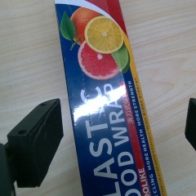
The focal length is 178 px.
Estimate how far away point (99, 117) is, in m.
0.113
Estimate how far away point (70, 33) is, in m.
0.127
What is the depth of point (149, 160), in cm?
11.0
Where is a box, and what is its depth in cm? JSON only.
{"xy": [105, 107], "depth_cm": 11.5}
